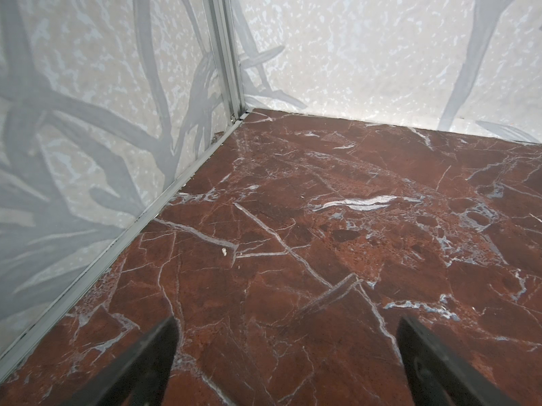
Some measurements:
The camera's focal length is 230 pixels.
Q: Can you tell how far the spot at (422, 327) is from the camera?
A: Around 7.9 centimetres.
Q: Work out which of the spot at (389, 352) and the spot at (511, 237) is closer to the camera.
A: The nearer one is the spot at (389, 352).
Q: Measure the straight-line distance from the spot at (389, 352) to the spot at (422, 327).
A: My estimate is 10.1 centimetres.
